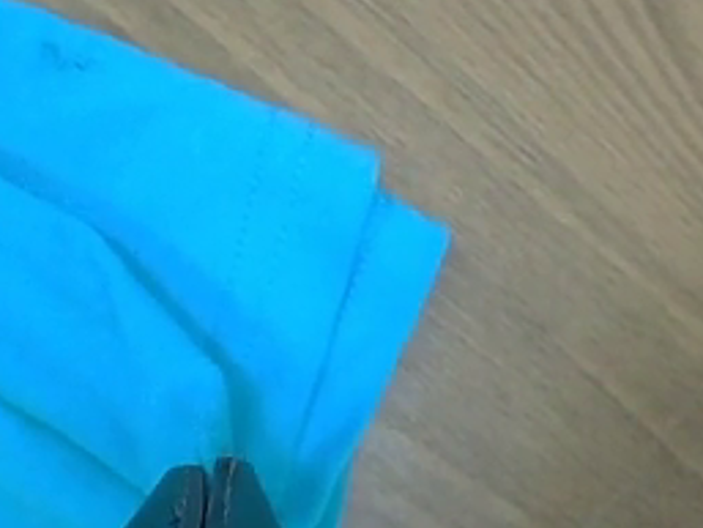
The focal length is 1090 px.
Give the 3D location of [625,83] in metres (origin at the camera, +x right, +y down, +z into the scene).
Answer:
(0.050, -0.033, 0.206)

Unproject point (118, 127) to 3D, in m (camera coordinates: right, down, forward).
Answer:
(-0.040, -0.023, 0.184)

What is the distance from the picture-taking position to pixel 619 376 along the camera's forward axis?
207 mm

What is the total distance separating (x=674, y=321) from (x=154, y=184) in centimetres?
10.0

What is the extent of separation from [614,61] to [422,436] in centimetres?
7.7

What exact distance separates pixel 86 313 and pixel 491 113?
8.1 centimetres

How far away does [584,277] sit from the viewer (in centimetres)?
20.5

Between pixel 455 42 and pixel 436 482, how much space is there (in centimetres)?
8.0

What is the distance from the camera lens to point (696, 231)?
8.27 inches

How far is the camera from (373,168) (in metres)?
0.194

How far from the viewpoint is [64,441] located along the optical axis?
181 millimetres

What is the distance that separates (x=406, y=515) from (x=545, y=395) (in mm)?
34

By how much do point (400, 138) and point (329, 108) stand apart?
0.046ft

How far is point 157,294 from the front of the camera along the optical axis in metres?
0.184

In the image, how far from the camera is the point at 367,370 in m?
0.193

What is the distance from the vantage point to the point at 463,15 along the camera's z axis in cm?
19.9

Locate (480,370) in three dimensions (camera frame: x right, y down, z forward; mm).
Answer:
(23, 20, 201)

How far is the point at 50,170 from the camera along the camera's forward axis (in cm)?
18.1
